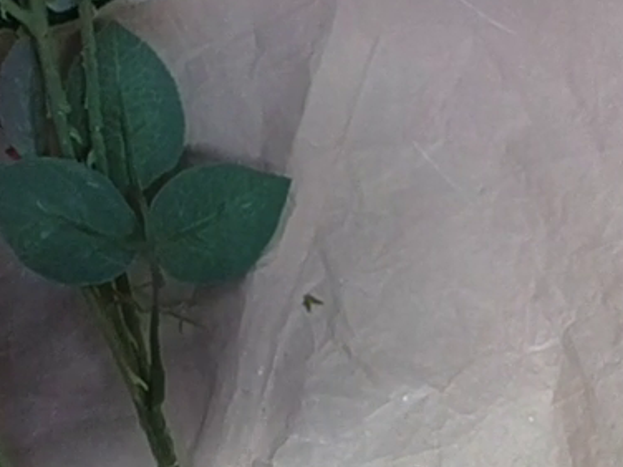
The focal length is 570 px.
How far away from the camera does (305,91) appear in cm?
17.5

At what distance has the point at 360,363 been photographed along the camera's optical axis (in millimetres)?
163

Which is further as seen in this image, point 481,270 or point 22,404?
point 481,270

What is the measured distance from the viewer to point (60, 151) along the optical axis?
0.138 meters

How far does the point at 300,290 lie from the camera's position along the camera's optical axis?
0.541ft

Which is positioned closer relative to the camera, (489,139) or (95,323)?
(95,323)

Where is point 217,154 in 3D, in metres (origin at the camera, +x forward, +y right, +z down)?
(0.169, -0.029, -0.024)

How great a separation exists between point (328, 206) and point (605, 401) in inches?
4.20

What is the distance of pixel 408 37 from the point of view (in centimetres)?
18.3

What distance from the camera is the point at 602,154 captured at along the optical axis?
163mm

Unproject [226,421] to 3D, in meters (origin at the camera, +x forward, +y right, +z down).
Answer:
(0.155, -0.025, 0.054)

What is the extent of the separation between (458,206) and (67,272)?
11.7cm

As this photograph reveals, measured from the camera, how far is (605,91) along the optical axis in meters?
0.163

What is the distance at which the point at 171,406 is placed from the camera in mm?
154

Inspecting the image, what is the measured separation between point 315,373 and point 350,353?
12 millimetres

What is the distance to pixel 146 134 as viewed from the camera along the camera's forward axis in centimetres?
15.3

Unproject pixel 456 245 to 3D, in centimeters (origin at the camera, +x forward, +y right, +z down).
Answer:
(17.2, 4.5, 0.4)

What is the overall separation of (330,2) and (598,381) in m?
0.153

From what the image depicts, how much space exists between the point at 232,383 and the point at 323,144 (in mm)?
77

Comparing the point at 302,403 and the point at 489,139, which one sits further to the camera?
the point at 489,139

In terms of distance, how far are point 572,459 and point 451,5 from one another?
0.160 meters
